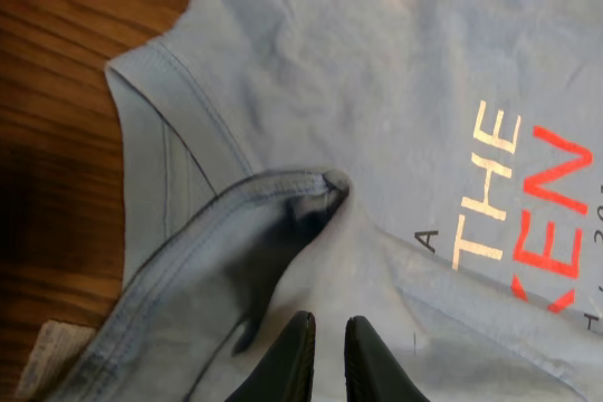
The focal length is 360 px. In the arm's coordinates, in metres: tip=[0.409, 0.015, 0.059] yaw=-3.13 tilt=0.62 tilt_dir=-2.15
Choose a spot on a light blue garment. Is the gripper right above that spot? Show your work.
Light blue garment: at (481, 347)
Going straight down, the gripper lands at: (273, 286)
Error right in the picture ~ 0.115 m
Error up in the picture ~ -0.040 m
Picture right, in the arm's axes = (cos(yaw), sin(yaw)) = (cos(-3.13), sin(-3.13)) = (-1.000, -0.012)
Picture up, in the arm's axes = (-sin(yaw), cos(yaw)) = (0.012, -1.000)
Move = error right * picture right + error up * picture up = 0.115 * (-1.000, -0.012) + (-0.040) * (0.012, -1.000) = (-0.115, 0.039) m
Target = tip + move = (0.409, 0.015) + (-0.115, 0.039) = (0.294, 0.054) m
Distance to move = sqrt((-0.115)**2 + 0.039**2) = 0.121 m
Lined up (within 0.02 m)? 0.121 >= 0.02, so no
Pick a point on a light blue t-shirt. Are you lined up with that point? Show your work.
Light blue t-shirt: at (494, 109)
Going straight down, the gripper lands at: (273, 286)
Error right in the picture ~ 0.125 m
Error up in the picture ~ 0.093 m
Picture right, in the arm's axes = (cos(yaw), sin(yaw)) = (cos(-3.13), sin(-3.13)) = (-1.000, -0.012)
Picture up, in the arm's axes = (-sin(yaw), cos(yaw)) = (0.012, -1.000)
Move = error right * picture right + error up * picture up = 0.125 * (-1.000, -0.012) + 0.093 * (0.012, -1.000) = (-0.124, -0.095) m
Target = tip + move = (0.409, 0.015) + (-0.124, -0.095) = (0.285, -0.080) m
Distance to move = sqrt((-0.124)**2 + (-0.095)**2) = 0.156 m
Lined up (within 0.02 m)? 0.156 >= 0.02, so no
